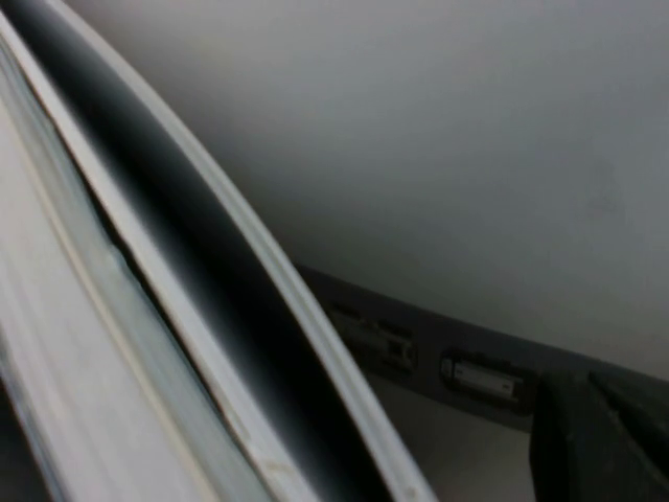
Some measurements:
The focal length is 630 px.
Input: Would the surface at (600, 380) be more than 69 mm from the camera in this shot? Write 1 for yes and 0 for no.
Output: 1
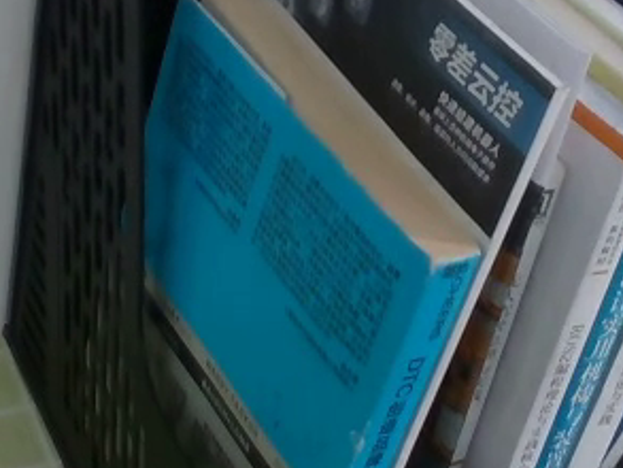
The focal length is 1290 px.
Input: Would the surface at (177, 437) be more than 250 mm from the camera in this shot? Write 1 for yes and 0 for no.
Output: 1
